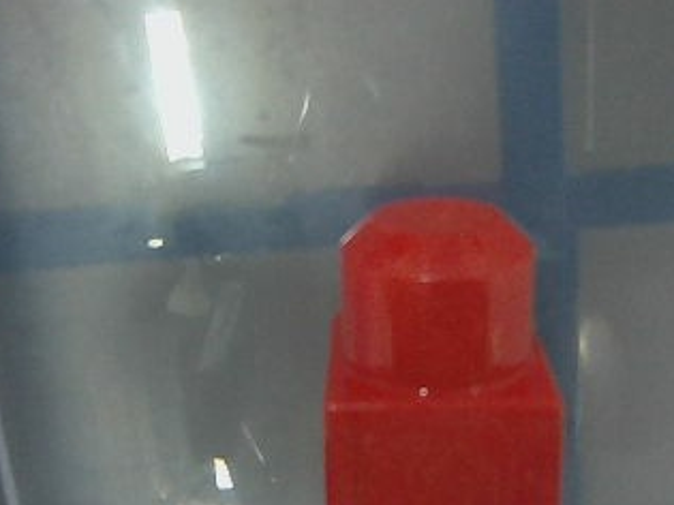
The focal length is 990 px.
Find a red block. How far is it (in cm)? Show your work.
Pixel: (439, 403)
Endpoints: (326, 425), (561, 425)
Span in the image = 561 - 326 = 235 px
Physical span: about 3.0 cm
Depth = focal length * physical span / span in the image = 990 * 3.0 / 235 = 12.6 cm
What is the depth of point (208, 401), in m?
0.17
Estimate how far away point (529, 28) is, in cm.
15.1
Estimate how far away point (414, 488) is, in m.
0.13
